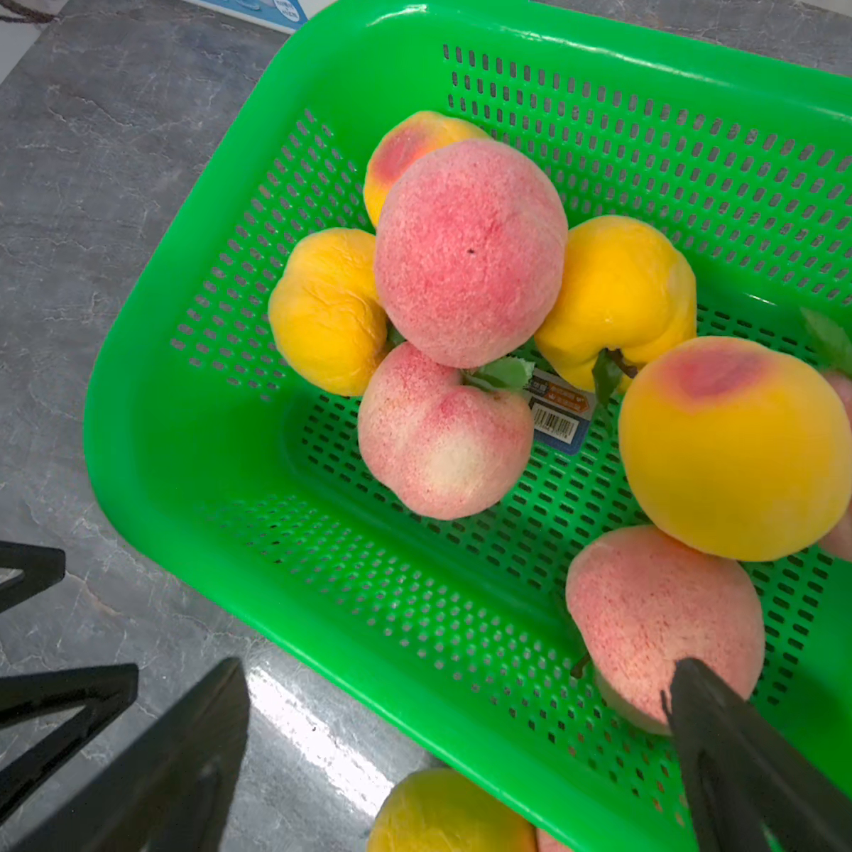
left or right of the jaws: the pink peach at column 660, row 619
right
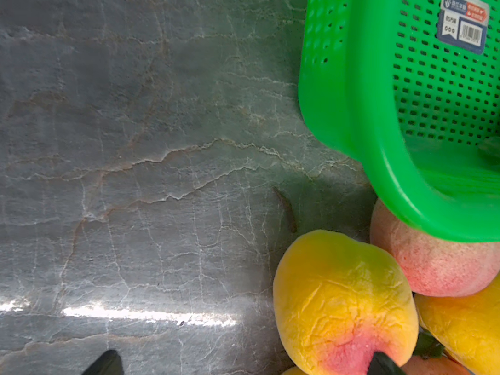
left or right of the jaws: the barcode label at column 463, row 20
right
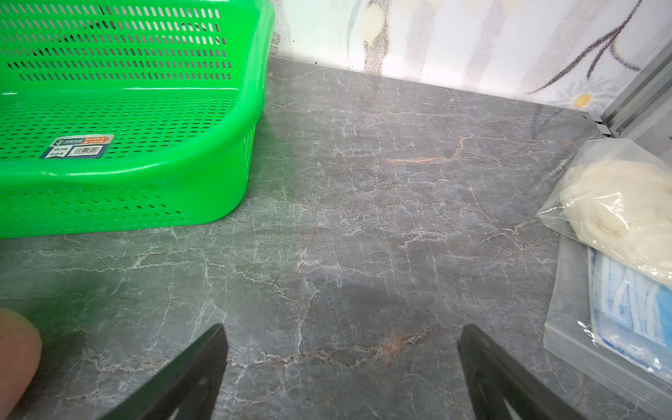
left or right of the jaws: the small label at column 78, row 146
left
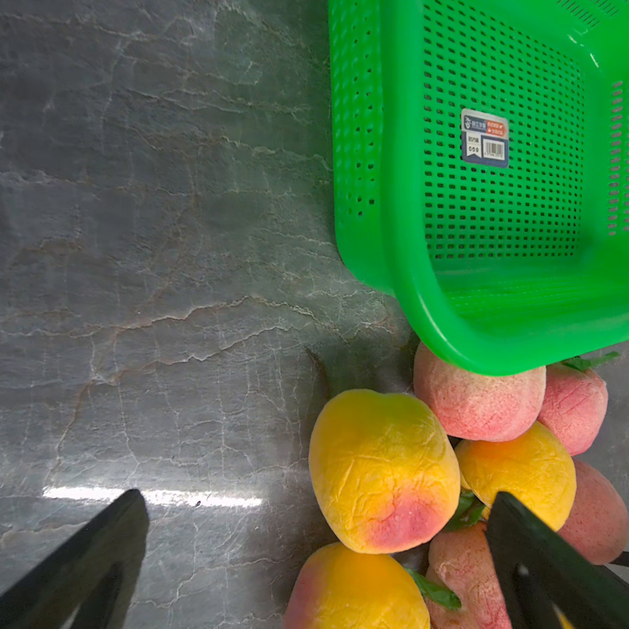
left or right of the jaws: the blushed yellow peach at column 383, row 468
right
